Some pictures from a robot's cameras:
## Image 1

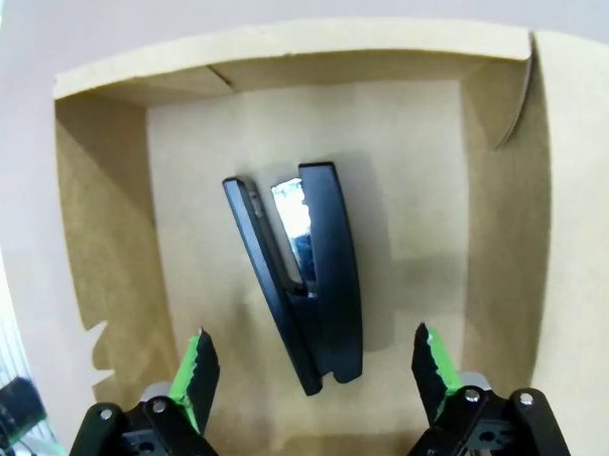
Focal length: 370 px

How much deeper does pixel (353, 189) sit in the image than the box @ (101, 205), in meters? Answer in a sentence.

Along the optical axis, pixel (353, 189) lies beyond the box @ (101, 205) by 0.047 m.

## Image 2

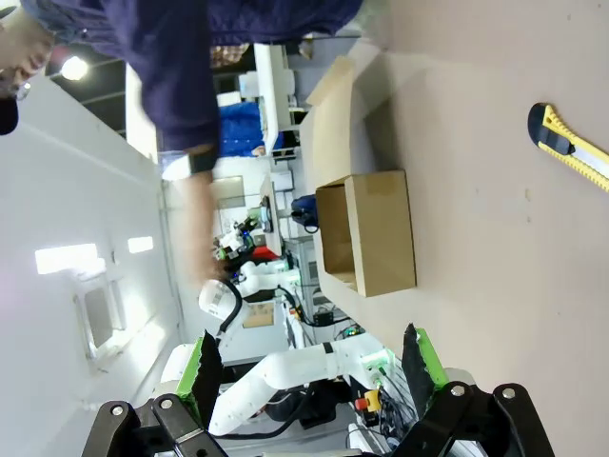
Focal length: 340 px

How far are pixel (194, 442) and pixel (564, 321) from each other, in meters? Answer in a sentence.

Measured in 3D, the distance from pixel (194, 442) to pixel (564, 321) is 0.301 m.

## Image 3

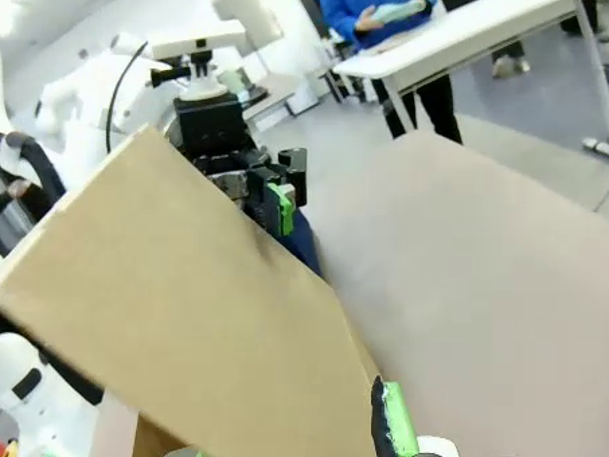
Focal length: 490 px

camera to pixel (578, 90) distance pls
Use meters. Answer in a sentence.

In this image, the depth of pixel (578, 90) is roughly 2.767 m.

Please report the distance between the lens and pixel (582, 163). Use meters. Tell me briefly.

Measured from the camera, pixel (582, 163) is 2.081 m away.

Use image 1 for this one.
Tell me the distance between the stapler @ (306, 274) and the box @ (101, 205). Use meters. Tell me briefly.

Straight-line distance, the stapler @ (306, 274) to the box @ (101, 205): 0.106 m.

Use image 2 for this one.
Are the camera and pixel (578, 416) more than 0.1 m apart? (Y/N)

Y

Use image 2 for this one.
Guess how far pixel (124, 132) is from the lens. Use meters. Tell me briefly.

Pixel (124, 132) is at a depth of 5.425 m.

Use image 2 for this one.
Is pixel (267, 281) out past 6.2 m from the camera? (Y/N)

N

